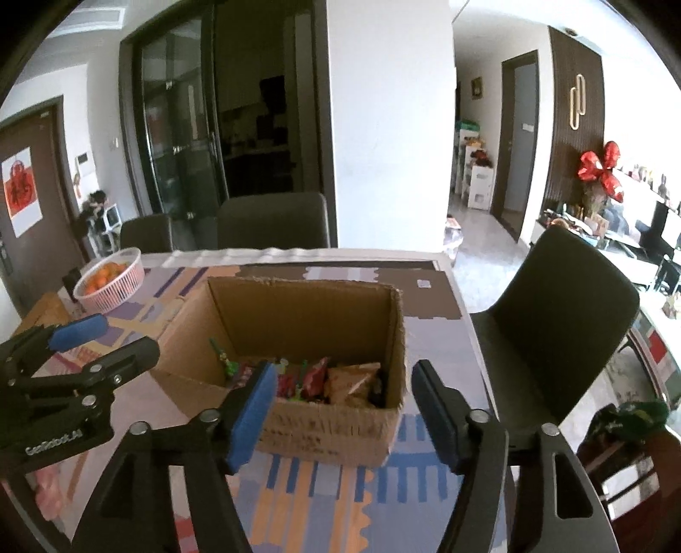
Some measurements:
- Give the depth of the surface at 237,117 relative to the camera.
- 263.7 cm
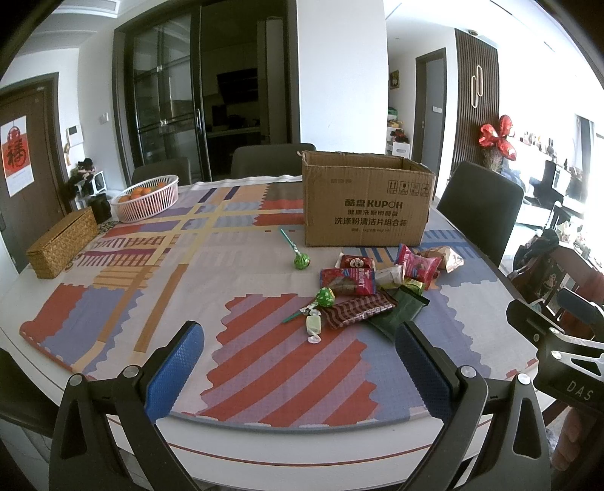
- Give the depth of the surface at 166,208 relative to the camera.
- 62.9 cm
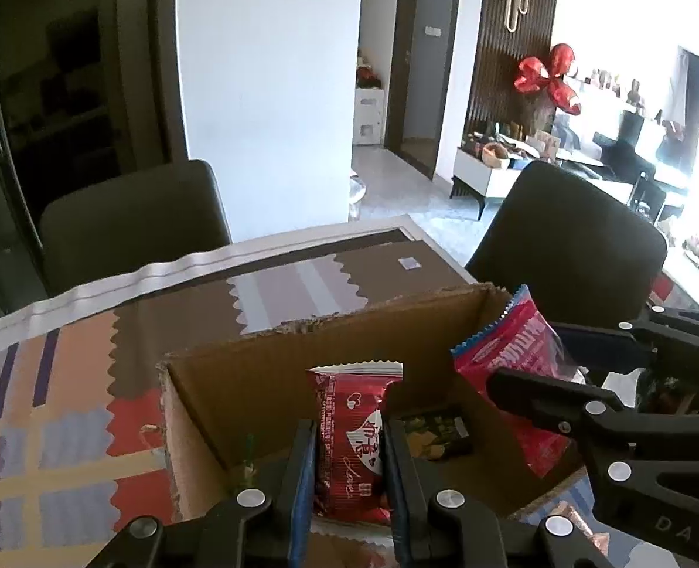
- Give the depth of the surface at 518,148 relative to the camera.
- 206.7 cm
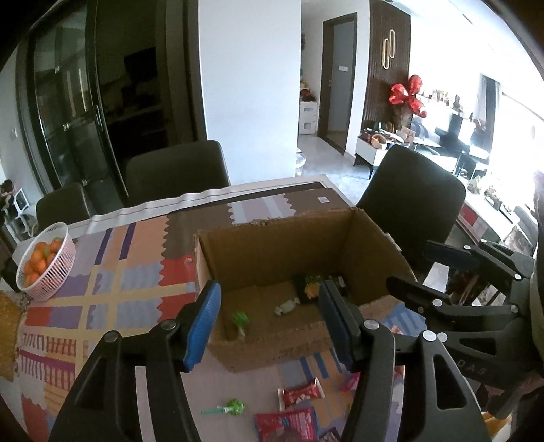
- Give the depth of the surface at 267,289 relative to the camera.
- 34.8 cm
